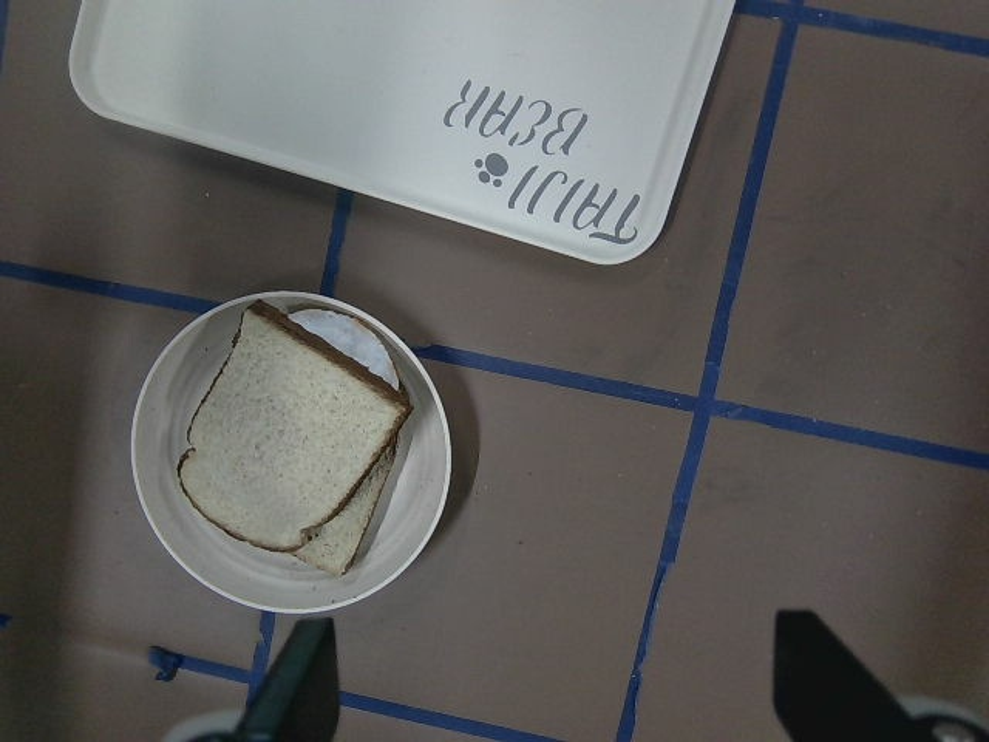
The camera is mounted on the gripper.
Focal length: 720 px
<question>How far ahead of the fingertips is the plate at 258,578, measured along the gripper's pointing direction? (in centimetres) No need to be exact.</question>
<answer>Roughly 29 centimetres ahead of the tips.</answer>
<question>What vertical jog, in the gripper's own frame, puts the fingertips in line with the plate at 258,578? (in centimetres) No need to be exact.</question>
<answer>Shift 11 centimetres down.</answer>
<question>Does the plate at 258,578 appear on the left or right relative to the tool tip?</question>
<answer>The answer is left.</answer>
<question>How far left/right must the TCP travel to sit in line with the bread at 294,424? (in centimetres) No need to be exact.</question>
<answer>It comes to 13 centimetres left.</answer>
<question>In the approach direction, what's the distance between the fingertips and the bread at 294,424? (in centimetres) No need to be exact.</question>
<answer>26 centimetres more.</answer>
